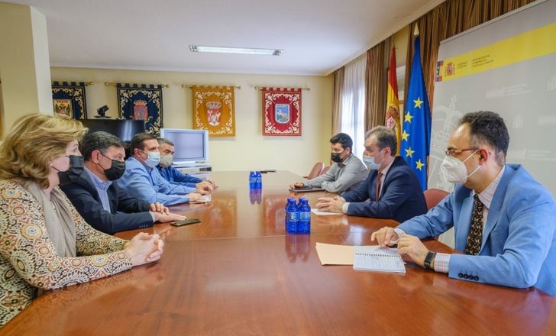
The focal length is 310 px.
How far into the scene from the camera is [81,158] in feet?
4.56

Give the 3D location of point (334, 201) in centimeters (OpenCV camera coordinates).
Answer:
(38, 22, 205)

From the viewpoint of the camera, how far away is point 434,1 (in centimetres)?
308

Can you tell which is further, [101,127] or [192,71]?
[192,71]

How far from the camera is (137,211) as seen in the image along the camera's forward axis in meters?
2.05

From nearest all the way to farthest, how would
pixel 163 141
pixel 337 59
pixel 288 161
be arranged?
pixel 163 141 < pixel 337 59 < pixel 288 161

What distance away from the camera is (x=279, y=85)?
638 centimetres

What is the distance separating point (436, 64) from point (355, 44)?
1.55m

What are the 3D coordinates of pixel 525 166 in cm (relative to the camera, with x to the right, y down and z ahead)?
(173, -1, 217)

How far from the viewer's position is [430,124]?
3373mm

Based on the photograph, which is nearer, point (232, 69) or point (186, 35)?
point (186, 35)

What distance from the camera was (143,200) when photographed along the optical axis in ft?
6.89

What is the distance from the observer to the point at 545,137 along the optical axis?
6.65ft

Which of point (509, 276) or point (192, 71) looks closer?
point (509, 276)

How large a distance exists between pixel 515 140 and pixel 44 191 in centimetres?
281

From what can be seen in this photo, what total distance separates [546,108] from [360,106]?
3.23 m

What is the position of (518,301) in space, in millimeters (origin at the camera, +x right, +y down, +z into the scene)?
(689, 381, 889)

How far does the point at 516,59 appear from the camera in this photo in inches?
88.0

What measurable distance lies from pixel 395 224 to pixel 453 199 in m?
0.38

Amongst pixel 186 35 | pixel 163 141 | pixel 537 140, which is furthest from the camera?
pixel 186 35

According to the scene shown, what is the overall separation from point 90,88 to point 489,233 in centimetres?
650

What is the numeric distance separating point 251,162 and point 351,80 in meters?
2.52

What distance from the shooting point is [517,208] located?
1.08 m
